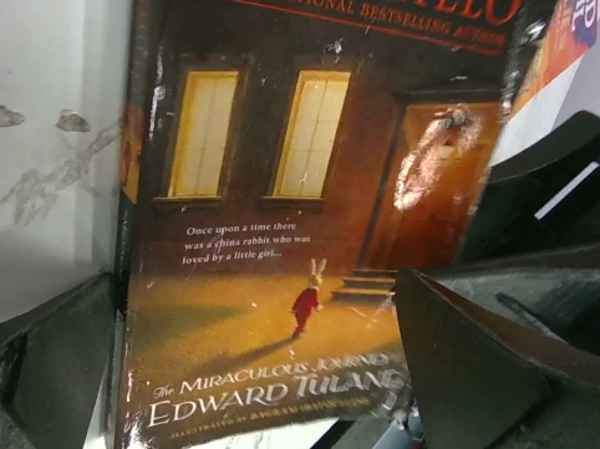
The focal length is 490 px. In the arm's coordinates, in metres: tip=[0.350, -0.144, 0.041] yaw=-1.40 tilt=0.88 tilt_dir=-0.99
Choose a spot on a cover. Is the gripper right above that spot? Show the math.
Cover: pixel (328, 71)
Spot straight below the gripper: (231, 267)
Offset right in the image ~ 0.030 m
Offset up in the image ~ 0.057 m
Image right, in the arm's axes = (cos(yaw), sin(yaw)) = (cos(-1.40), sin(-1.40)) = (0.170, -0.985)
Image up, in the arm's axes = (-sin(yaw), cos(yaw)) = (0.985, 0.170)
Move = offset right * image right + offset up * image up = 0.030 * (0.170, -0.985) + 0.057 * (0.985, 0.170) = (0.061, -0.020) m
Target = tip + move = (0.350, -0.144) + (0.061, -0.020) = (0.411, -0.164) m
Length of the move = sqrt(0.061**2 + (-0.020)**2) = 0.064 m
Lined up (within 0.02 m)? 0.064 >= 0.02, so no
